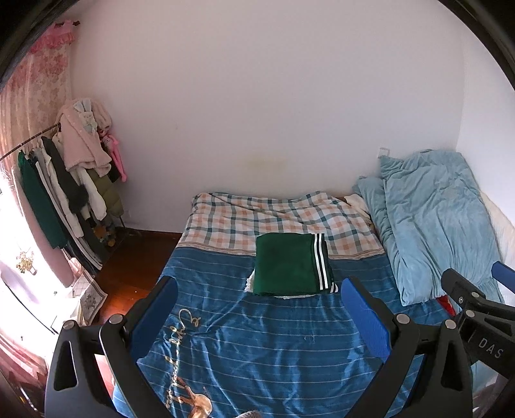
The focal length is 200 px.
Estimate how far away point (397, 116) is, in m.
0.974
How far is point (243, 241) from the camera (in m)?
1.050
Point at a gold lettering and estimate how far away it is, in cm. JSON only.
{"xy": [183, 325], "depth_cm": 62.4}
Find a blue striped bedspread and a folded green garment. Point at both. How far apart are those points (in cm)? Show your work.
Blue striped bedspread: pixel (257, 338), depth ≈ 60.2 cm
Folded green garment: pixel (286, 265), depth ≈ 78.3 cm
Gap across the image ≈ 25.4 cm
Depth gap = 78.3 - 60.2 = 18.1 cm
Distance = √(gap across the image² + depth gap²) = √(25.4² + 18.1²) = 31.2 cm
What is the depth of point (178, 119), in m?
1.122
